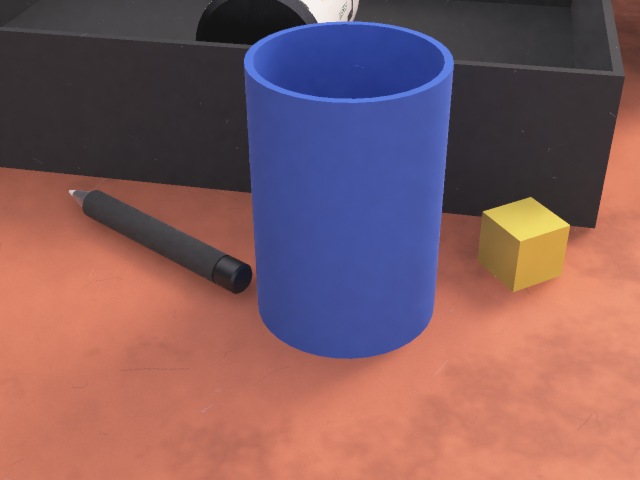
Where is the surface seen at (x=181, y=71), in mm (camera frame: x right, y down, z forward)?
(-64, -78, 409)

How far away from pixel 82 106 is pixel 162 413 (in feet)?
0.599

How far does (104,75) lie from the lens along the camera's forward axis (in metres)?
0.418

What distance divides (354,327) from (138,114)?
0.168 meters

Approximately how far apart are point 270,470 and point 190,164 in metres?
0.190

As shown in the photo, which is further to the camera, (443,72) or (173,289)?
(173,289)

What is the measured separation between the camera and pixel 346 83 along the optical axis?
348 millimetres

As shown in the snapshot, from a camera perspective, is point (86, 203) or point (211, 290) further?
point (86, 203)

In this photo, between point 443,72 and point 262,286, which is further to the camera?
point 262,286

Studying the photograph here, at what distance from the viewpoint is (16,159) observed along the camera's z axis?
45.6cm

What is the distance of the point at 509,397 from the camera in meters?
0.318

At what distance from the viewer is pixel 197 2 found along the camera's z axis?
0.663 meters

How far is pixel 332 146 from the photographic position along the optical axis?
0.938 feet

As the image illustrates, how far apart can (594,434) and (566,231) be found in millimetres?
94

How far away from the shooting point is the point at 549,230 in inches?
14.23

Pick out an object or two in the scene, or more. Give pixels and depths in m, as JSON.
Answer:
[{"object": "mug", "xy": [347, 183], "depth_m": 0.293}, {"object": "marker", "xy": [166, 240], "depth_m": 0.382}]

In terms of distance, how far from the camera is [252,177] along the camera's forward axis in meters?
0.322

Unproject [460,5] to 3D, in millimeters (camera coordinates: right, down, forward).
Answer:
(103, -173, 654)
